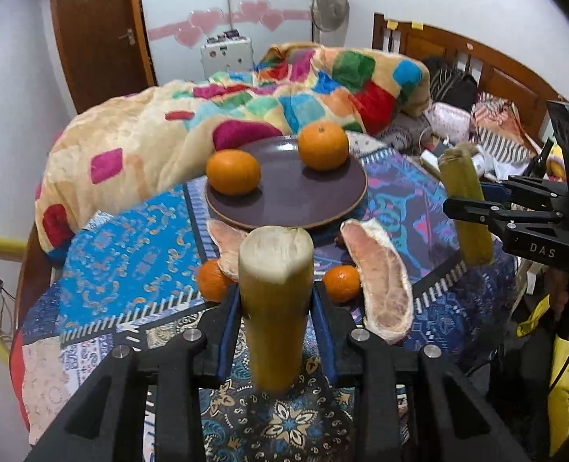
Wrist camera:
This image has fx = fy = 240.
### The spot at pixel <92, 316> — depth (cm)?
18.4 centimeters

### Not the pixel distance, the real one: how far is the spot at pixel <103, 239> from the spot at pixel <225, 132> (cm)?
30.8 centimeters

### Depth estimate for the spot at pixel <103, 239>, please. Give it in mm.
254 millimeters

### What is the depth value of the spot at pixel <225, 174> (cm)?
25.4 centimeters

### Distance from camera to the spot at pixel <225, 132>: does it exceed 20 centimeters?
Yep

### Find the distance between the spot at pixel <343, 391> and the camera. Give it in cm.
14.3 centimeters

